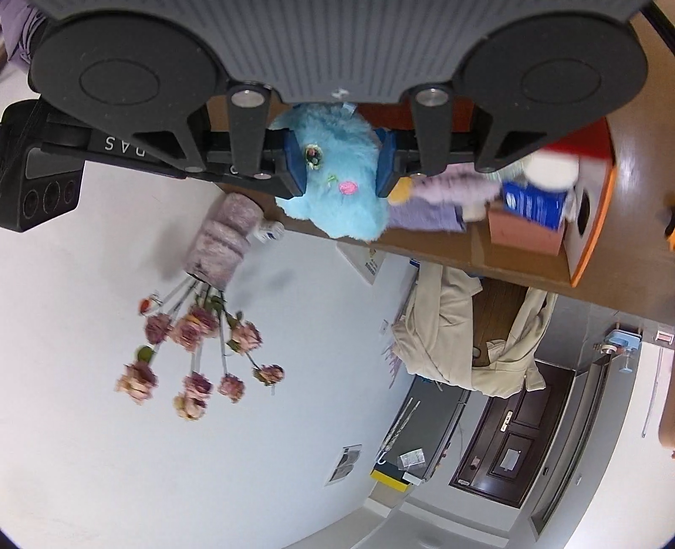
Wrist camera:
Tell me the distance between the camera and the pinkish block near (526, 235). Approximately 13.4 inches.
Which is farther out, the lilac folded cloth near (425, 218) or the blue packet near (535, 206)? The lilac folded cloth.
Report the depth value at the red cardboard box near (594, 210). Approximately 8.4 inches.
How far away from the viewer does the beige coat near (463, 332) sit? Approximately 39.3 inches.
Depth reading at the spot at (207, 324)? Approximately 24.7 inches.
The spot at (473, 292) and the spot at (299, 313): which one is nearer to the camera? The spot at (473, 292).
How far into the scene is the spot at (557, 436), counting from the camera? Approximately 117.9 inches.
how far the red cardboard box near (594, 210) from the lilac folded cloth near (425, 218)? Approximately 9.1 inches.
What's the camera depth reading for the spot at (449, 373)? Approximately 39.4 inches.
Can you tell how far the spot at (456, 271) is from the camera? Approximately 40.6 inches.
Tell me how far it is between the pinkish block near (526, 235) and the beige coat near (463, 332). Approximately 28.8 inches.
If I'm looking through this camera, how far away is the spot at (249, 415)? Approximately 42.6 inches.
